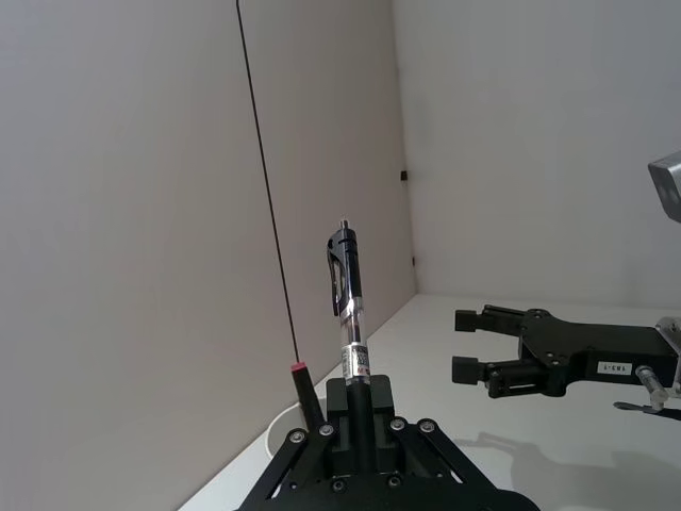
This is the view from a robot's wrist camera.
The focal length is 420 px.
Q1. Checking: how far is the spot at pixel (136,282) from my camera right now? No need to be exact. Reply in plain English.
A1. Roughly 0.37 metres from the viewpoint.

Q2. How do the spot at pixel (577,77) and the spot at pixel (65,324) compare, which is closer to the camera? Reply in plain English.
A2. The spot at pixel (65,324), I think.

Q3. Which is more close to camera, the spot at pixel (507,202) or the spot at pixel (31,210)? Reply in plain English.
A3. Looks like the spot at pixel (31,210).

